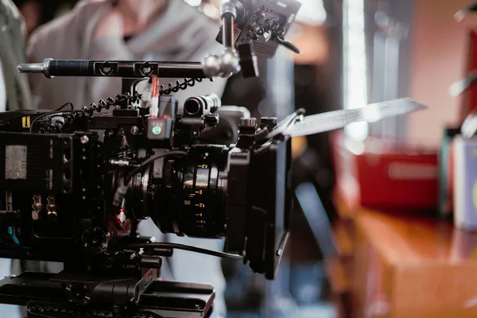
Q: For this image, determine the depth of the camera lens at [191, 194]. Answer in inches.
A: Around 29.5 inches.
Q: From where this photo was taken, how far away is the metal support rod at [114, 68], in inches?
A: Around 29.5 inches.
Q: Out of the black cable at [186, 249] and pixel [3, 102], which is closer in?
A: The black cable at [186, 249].
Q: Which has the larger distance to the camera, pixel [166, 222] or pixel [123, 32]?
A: Pixel [123, 32].
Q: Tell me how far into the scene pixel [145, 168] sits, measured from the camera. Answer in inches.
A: Around 30.3 inches.
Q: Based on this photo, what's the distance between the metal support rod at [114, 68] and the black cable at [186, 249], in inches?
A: Around 9.0 inches.
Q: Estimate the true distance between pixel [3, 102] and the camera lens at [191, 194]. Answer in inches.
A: Around 17.4 inches.
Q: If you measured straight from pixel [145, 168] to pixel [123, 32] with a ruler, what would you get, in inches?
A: Around 14.8 inches.
